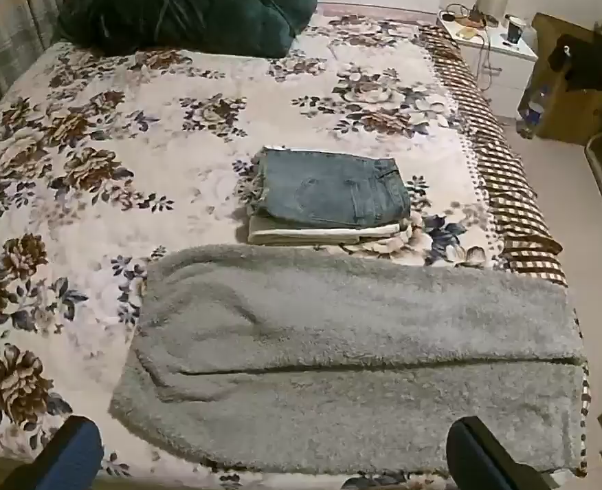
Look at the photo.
**Question:** camera to the point at (588,137) distance pls
(Unit: meters)
**Answer:** That's 1.82 metres.

**Question:** In terms of depth, which comes first from the camera: the point at (354,54) or the point at (255,343)?
**Answer:** I'd say the point at (255,343).

**Question:** Now find how far the point at (354,54) is from the point at (588,137). (Unit: meters)
**Answer:** I'd say 1.46 metres.

**Question:** Depth reading at the point at (302,300)? (Unit: meters)
**Answer:** Its depth is about 0.71 metres.

**Question:** Checking: how far is the point at (302,300) from the point at (224,73)? (Unit: meters)
**Answer:** Roughly 0.79 metres.

**Question:** What's the range from the camera to the point at (224,73)? (Unit: meters)
**Answer:** Depth: 1.16 metres.

**Question:** Estimate depth: the point at (270,48). (Unit: meters)
**Answer:** That's 1.26 metres.

